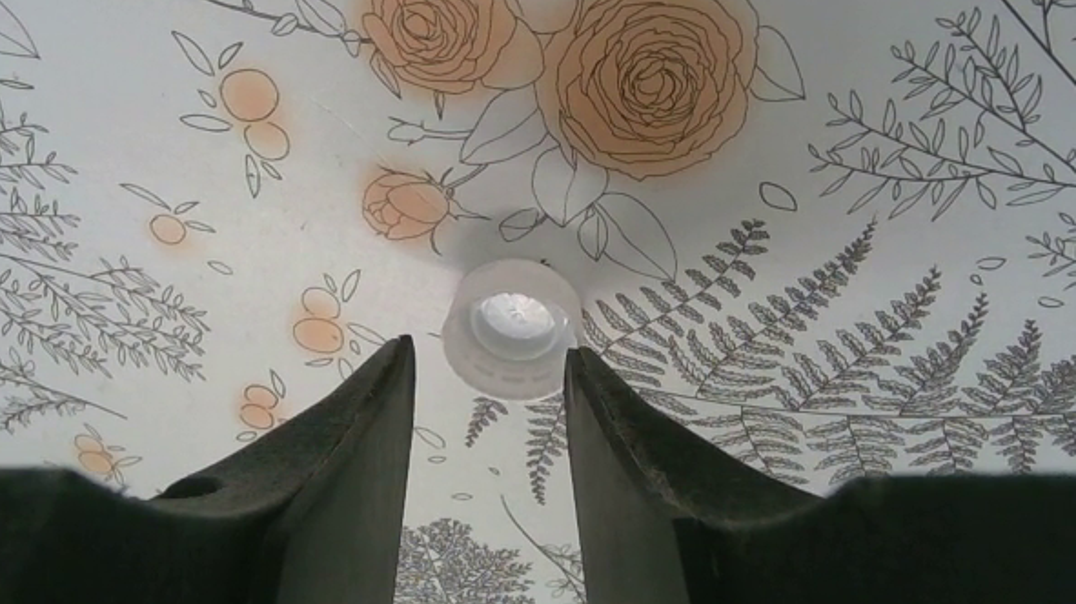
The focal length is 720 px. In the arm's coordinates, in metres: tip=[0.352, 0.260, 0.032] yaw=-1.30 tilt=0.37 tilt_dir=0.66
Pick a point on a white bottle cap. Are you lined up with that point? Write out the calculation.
White bottle cap: pixel (512, 330)
Where the gripper would land: (498, 317)
Error right in the image: about 0.003 m
Error up in the image: about -0.003 m
Image right, in the arm's axes = (cos(yaw), sin(yaw)) = (cos(-1.30), sin(-1.30)) = (0.267, -0.964)
Image up, in the arm's axes = (-sin(yaw), cos(yaw)) = (0.964, 0.267)
Move = error right * image right + error up * image up = 0.003 * (0.267, -0.964) + (-0.003) * (0.964, 0.267) = (-0.002, -0.004) m
Target = tip + move = (0.352, 0.260) + (-0.002, -0.004) = (0.350, 0.256) m
Distance to move = sqrt((-0.002)^2 + (-0.004)^2) = 0.004 m
Lined up (within 0.02 m)? 0.004 < 0.02, so yes
